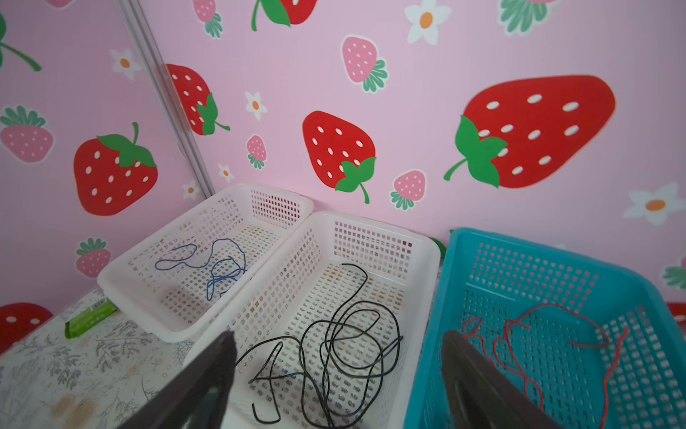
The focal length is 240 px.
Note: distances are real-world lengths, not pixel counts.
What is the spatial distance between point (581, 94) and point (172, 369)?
719 millimetres

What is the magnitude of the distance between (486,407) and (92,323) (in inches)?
26.45

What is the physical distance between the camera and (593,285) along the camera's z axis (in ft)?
1.23

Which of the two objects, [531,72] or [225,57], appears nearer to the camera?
[531,72]

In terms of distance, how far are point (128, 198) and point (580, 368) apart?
0.97 metres

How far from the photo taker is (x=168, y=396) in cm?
6.4

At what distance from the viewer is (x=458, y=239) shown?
17.10 inches

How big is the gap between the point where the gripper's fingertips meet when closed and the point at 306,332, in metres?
0.36

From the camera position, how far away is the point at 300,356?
0.38 metres

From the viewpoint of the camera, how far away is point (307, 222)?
0.50m

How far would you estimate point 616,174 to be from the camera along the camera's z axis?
347 mm

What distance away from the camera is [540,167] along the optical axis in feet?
1.26

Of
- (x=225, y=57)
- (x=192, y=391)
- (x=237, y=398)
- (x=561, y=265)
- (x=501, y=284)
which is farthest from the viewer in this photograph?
(x=225, y=57)

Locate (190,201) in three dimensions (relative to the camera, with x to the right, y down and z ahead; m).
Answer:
(-0.481, -0.021, 0.778)

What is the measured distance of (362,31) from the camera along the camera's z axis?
0.40m

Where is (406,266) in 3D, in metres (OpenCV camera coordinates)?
(0.131, 0.104, 0.466)

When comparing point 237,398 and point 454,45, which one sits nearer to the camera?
point 237,398

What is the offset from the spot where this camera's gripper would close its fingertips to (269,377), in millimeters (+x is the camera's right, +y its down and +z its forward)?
(-103, 186, 266)

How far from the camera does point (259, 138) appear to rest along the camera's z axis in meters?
0.61

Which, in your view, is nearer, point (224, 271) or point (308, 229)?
point (308, 229)

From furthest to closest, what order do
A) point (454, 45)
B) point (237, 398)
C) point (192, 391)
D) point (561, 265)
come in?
point (561, 265) > point (454, 45) > point (237, 398) > point (192, 391)

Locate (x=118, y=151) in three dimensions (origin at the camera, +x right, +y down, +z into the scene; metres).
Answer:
(-0.538, -0.131, 0.585)

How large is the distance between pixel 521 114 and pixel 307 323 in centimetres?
47.1

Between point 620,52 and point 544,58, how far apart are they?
2.84 inches

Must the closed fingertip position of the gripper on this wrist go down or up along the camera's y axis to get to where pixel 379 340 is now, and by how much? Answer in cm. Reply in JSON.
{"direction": "down", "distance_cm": 15.5}

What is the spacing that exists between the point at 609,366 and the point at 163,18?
1014 mm

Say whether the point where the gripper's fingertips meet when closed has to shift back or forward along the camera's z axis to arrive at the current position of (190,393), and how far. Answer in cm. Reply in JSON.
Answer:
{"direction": "back", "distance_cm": 2.7}
